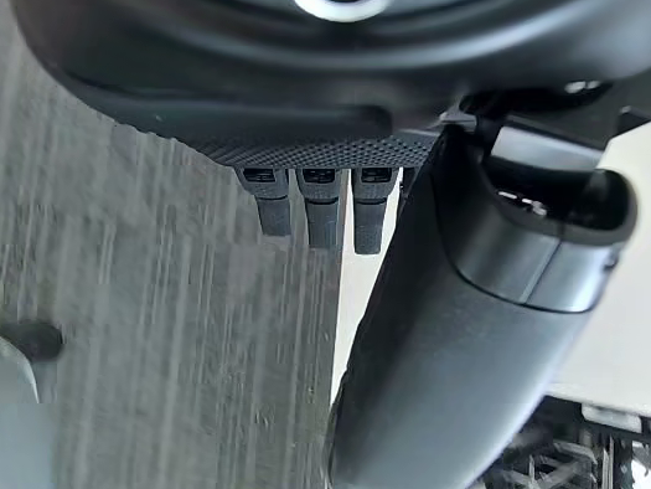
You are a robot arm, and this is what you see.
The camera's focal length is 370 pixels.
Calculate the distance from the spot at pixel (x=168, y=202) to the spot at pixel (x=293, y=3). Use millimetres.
Straight line: 687 millimetres.
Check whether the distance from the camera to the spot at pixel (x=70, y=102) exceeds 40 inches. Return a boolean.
False
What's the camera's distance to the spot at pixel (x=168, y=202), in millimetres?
About 676 millimetres from the camera.
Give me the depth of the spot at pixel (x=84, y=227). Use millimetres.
That's 601 millimetres.
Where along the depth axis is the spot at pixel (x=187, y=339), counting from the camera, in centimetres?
Maybe 68.5 centimetres.
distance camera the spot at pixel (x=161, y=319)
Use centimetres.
Looks like 66.0 centimetres.
